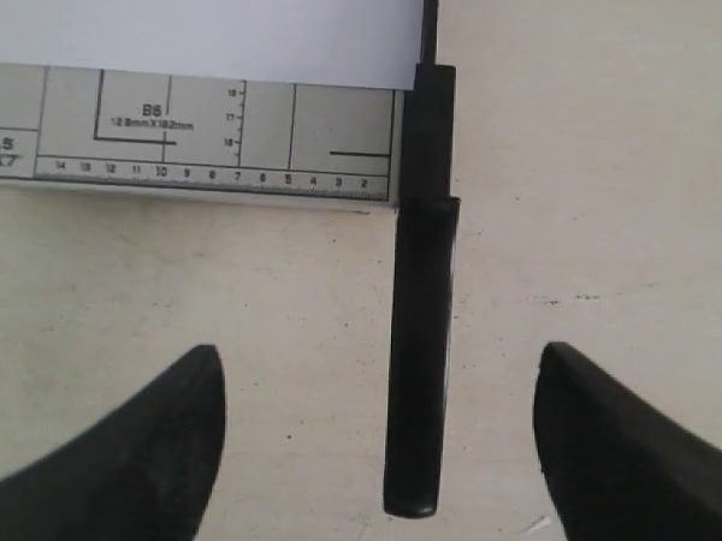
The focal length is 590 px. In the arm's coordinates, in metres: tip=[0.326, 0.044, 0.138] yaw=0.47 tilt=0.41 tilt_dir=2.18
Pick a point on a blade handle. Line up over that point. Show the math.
Blade handle: at (421, 362)
Going straight down, the gripper lands at: (388, 340)
Error right in the image ≈ 0.010 m
Error up in the image ≈ -0.006 m
Image right, in the arm's axes = (cos(yaw), sin(yaw)) = (cos(0.47), sin(0.47)) = (0.892, 0.453)
Image up, in the arm's axes = (-sin(yaw), cos(yaw)) = (-0.453, 0.892)
Move = error right * image right + error up * image up = 0.010 * (0.892, 0.453) + (-0.006) * (-0.453, 0.892) = (0.012, -0.001) m
Target = tip + move = (0.326, 0.044) + (0.012, -0.001) = (0.338, 0.043) m
Length of the move = sqrt(0.012^2 + (-0.001)^2) = 0.012 m
Lined up before moving (within 0.02 m)? 0.012 < 0.02, so yes
